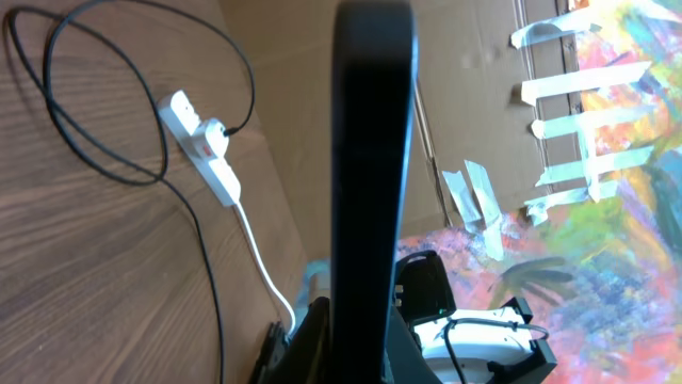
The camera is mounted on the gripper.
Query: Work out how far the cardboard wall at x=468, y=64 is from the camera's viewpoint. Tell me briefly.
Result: It's about 915 millimetres away.
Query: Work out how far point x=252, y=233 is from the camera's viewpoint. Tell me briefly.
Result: It's about 699 millimetres away.
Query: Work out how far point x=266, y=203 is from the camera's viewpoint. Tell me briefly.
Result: It's about 837 millimetres away.
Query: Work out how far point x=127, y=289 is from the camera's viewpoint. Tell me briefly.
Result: It's about 347 millimetres away.
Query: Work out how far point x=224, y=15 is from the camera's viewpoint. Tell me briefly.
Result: It's about 907 millimetres away.
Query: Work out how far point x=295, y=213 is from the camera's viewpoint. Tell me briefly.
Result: It's about 1044 millimetres away.
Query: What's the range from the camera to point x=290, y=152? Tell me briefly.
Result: 995 millimetres, roughly.
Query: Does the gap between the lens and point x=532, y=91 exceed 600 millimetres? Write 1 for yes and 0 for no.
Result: 1
